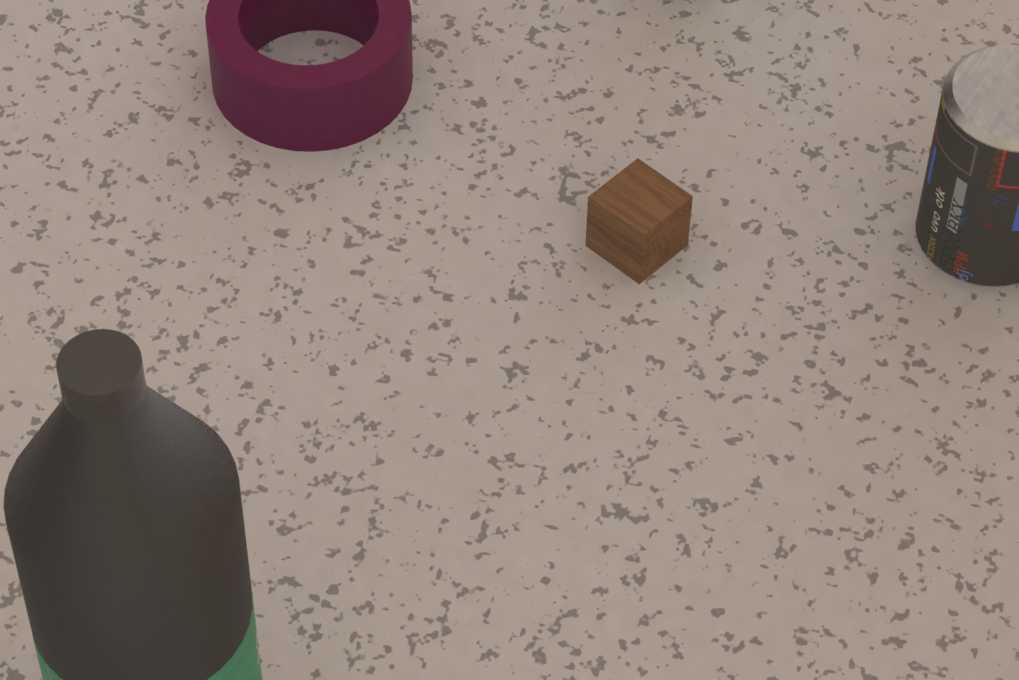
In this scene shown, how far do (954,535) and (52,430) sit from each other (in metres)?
0.495

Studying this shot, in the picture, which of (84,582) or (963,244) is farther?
(963,244)

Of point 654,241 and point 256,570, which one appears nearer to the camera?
point 256,570

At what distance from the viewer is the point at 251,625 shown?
1.036 m

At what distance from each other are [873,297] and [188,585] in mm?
504

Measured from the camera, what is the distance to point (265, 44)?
4.770 feet

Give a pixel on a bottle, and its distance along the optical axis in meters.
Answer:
[130,530], 0.937 meters

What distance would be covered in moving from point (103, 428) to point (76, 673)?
0.423ft

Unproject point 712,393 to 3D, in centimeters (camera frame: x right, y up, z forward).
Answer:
(10.2, -2.7, 130.2)

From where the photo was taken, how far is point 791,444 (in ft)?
4.208

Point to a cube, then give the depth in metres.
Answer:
(638, 220), 1.323 metres

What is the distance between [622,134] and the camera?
1.414 meters

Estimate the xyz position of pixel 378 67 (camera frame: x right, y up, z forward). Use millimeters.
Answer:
(-69, 144, 1377)

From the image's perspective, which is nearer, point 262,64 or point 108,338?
point 108,338

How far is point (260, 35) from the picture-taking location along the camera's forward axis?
1.445 m

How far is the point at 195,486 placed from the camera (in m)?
0.949

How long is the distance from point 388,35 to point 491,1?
0.107 metres

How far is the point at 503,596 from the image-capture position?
4.015 ft

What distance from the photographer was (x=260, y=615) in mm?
1216
